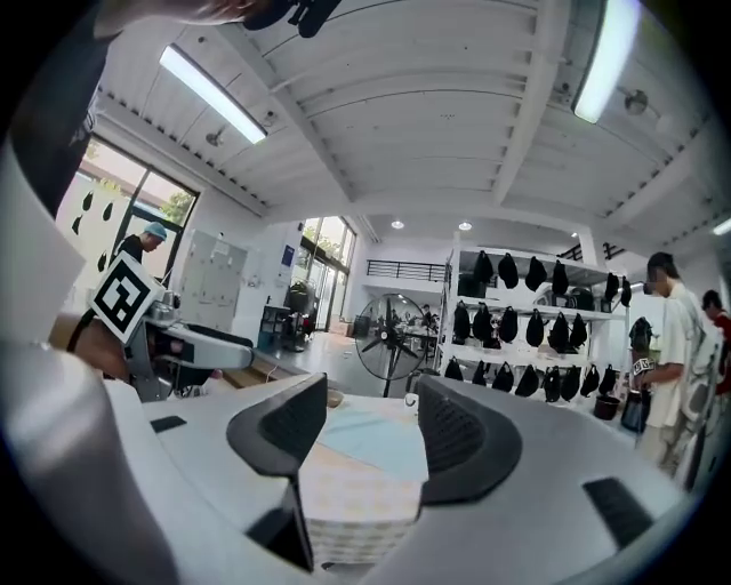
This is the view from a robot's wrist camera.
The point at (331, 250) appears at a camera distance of 19.3 ft.
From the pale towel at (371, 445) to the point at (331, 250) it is 19.3 ft.
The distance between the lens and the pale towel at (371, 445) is 1.6 ft.
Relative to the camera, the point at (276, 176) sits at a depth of 6.8 ft.
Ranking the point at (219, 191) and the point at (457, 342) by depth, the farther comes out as the point at (219, 191).
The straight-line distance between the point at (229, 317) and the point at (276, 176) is 7.3 ft.
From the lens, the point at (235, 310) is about 7.6 ft away.
